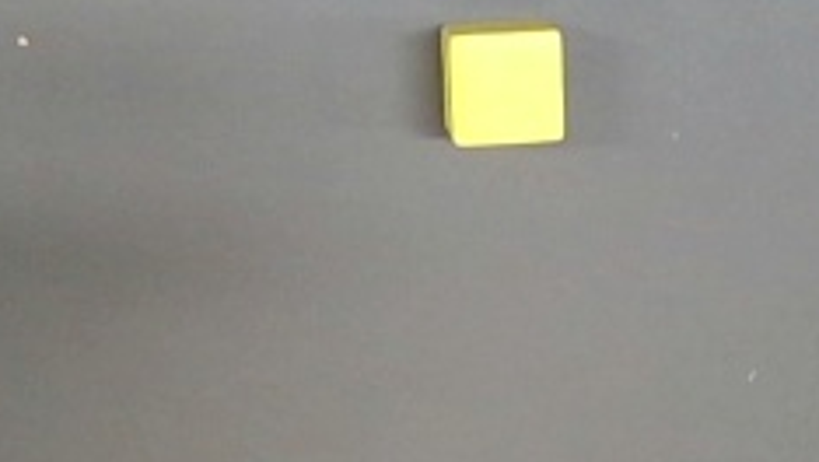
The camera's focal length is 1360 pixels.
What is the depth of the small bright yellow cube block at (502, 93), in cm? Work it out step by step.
Physical size: about 5.3 cm
Edge pixels: (502, 22), (502, 145)
Size in the image = 145 - 22 = 123 px
Depth = focal length * physical size / size in the image = 1360 * 5.3 / 123 = 58.6 cm
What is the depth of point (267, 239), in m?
0.65
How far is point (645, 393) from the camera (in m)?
0.67
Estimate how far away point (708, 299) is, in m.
0.66
